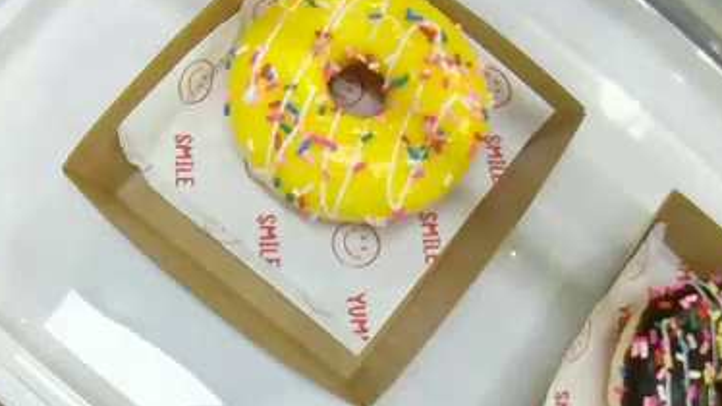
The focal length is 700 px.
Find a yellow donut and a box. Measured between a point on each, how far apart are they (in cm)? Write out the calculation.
Yellow donut: at (346, 169), depth ≈ 23.0 cm
Box: at (111, 180), depth ≈ 24.2 cm
Gap in the image plane ≈ 8.3 cm
Depth gap = 24.2 - 23.0 = 1.2 cm
Distance = √(gap in the image plane² + depth gap²) = √(8.3² + 1.2²) = 8.4 cm
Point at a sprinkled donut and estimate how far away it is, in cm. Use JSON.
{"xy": [711, 403], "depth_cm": 22.5}
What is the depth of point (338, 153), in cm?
22.9
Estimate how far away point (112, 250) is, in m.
0.25
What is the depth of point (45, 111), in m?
0.25
